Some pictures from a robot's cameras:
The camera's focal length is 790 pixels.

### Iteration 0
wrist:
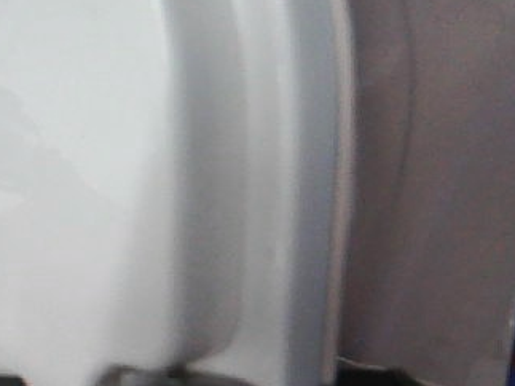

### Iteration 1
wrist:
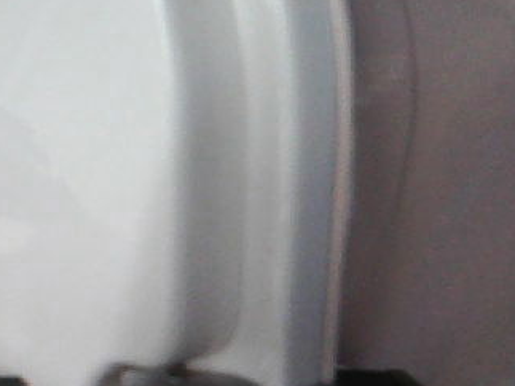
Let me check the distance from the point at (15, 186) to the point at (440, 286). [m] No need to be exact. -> 0.06m
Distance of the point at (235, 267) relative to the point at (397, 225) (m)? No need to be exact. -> 0.03m
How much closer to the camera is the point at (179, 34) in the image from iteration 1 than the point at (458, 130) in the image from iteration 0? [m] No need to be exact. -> 0.03m
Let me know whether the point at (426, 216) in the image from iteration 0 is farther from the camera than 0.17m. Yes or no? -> no
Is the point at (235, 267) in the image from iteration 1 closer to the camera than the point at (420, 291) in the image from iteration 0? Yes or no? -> yes
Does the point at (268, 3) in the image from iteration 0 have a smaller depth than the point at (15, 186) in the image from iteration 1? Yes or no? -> yes
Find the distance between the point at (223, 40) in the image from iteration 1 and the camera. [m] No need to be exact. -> 0.08m
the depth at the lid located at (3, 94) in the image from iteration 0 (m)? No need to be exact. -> 0.10m
